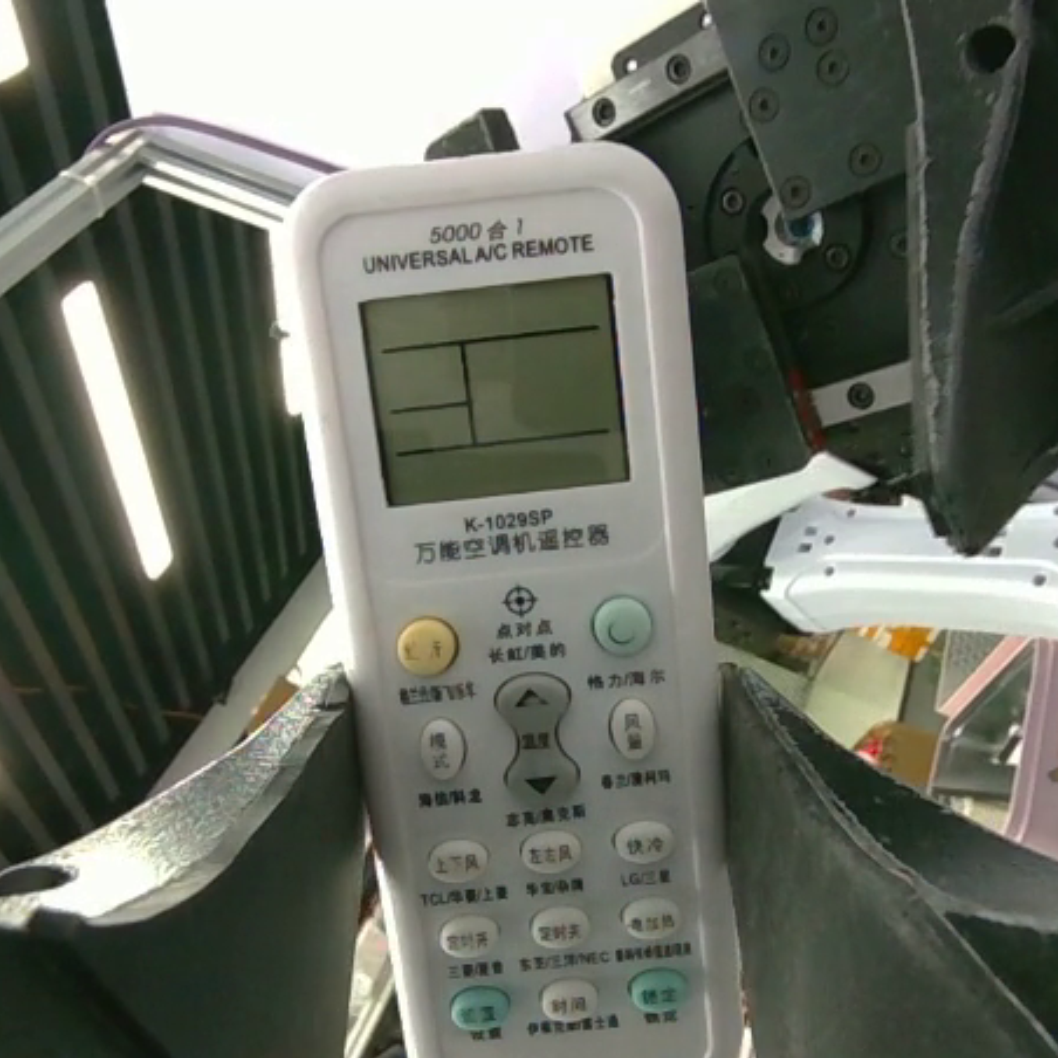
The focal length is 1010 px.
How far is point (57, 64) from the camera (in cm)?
276.7
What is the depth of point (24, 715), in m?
3.588
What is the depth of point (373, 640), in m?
0.128
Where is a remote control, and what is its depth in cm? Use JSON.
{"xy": [485, 291], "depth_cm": 12.0}
